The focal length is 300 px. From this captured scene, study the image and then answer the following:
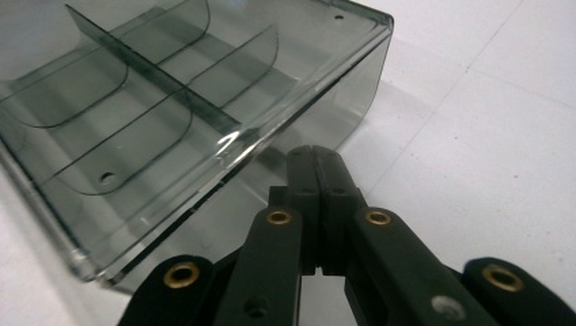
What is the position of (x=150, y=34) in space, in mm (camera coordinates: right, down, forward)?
(-94, -88, 202)

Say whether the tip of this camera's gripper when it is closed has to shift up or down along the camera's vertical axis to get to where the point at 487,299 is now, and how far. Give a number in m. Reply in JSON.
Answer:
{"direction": "down", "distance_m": 0.018}

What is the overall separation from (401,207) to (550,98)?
105 mm

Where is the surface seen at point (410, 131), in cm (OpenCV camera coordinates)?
(6.0, -1.5, 14.3)

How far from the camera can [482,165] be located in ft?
0.42

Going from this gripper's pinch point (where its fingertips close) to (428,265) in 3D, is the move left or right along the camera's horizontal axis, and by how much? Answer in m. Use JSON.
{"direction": "right", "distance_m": 0.018}

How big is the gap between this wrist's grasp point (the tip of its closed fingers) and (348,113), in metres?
0.04

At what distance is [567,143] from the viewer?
133 mm

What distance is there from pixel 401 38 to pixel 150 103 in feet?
0.51

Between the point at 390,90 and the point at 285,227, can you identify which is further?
the point at 390,90

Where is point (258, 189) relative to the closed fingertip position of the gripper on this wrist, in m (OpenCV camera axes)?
(-0.021, 0.004, 0.008)

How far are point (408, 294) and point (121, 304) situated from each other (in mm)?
90

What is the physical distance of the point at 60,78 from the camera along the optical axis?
0.597ft

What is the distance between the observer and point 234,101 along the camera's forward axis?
0.16 meters

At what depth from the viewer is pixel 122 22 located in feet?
0.69

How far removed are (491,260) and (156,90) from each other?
0.564ft

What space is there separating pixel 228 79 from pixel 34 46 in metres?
0.15

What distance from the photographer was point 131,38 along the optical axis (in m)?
0.20

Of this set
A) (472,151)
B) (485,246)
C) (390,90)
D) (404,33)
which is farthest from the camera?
(404,33)

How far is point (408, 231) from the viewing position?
0.217 feet

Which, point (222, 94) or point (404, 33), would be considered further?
point (404, 33)

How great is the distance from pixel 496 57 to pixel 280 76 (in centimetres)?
12.5

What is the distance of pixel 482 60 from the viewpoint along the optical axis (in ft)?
0.55

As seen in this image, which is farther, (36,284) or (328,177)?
(36,284)

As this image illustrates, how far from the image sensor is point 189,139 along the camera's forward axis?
14.7 cm

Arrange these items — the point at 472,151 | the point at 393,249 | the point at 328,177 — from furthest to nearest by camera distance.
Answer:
1. the point at 472,151
2. the point at 328,177
3. the point at 393,249

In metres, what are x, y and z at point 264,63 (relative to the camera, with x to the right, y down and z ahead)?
(-0.014, -0.060, 0.178)
